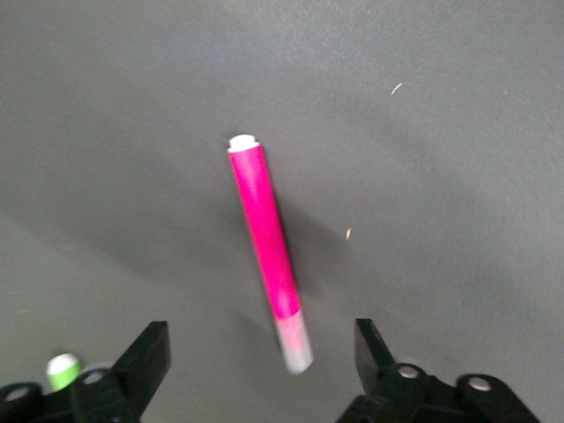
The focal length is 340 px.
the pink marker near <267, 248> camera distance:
17.3 cm
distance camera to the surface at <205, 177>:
17.9 cm
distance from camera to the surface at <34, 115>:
18.4 cm
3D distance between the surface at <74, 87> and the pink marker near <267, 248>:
13.0 cm
